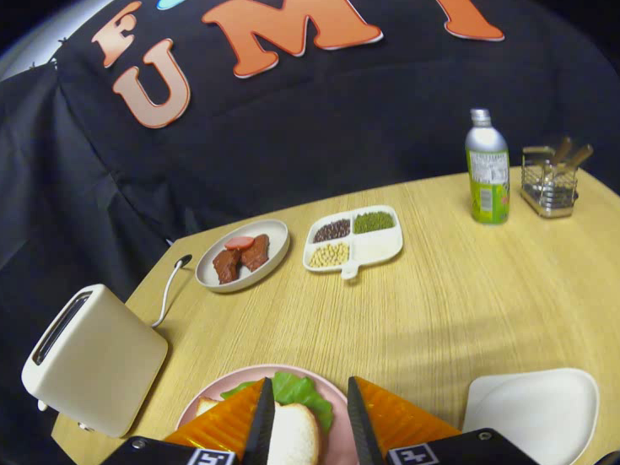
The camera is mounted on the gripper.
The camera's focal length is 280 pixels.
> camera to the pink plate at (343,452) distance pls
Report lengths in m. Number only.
0.151
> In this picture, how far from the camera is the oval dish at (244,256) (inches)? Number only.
19.9
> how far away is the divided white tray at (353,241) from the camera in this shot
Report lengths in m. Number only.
0.424
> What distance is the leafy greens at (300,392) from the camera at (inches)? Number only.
8.3
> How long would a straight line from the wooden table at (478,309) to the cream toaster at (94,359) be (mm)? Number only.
460
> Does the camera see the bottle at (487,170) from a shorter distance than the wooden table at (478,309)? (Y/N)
N
